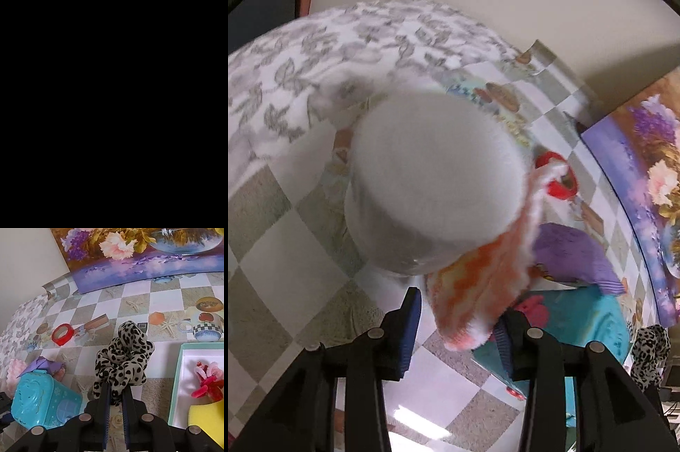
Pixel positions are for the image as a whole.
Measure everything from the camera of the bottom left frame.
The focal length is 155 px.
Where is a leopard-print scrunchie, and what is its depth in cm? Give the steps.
Position in the image: (123, 360)
Endpoints: (111, 405), (133, 322)
Apparent size = √((133 − 111)² + (405 − 322)²) = 86 px
Physical size ≈ 7.7 cm
Depth = focal length × physical size ÷ apparent size = 155 × 7.7 ÷ 86 = 13.9 cm
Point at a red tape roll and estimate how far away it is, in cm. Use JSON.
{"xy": [62, 334], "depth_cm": 34.7}
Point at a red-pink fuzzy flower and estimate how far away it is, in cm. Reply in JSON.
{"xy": [209, 383], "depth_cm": 15.4}
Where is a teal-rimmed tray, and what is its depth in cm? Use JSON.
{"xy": [223, 345], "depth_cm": 16.6}
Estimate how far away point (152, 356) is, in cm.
23.3
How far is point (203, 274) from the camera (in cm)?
27.4
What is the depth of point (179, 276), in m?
0.30
